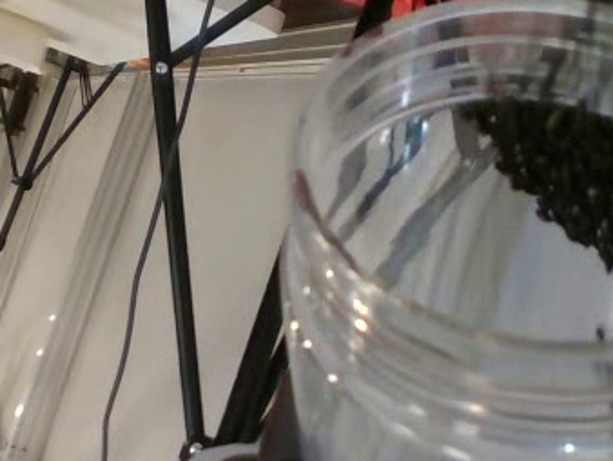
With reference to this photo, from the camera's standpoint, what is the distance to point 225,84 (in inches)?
89.66

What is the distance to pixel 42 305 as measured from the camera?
325.8 cm

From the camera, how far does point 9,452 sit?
2.946 m

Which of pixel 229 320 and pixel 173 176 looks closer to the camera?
pixel 173 176

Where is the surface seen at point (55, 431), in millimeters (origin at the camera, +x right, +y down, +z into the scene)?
(-648, 518, 2817)

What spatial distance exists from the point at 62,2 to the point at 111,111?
162.8 cm

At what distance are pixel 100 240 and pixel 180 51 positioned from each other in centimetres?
218.0

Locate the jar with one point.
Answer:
(541, 320)

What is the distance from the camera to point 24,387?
10.236ft

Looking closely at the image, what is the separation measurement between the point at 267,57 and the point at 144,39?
20.6 cm

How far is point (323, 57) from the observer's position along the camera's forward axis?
1.560 m

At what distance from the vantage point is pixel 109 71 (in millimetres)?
3220

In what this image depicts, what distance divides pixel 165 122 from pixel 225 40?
0.626 m

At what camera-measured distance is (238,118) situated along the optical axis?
6.991 feet

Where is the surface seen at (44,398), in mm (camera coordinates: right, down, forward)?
(-708, 454, 2947)

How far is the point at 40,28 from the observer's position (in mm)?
2142
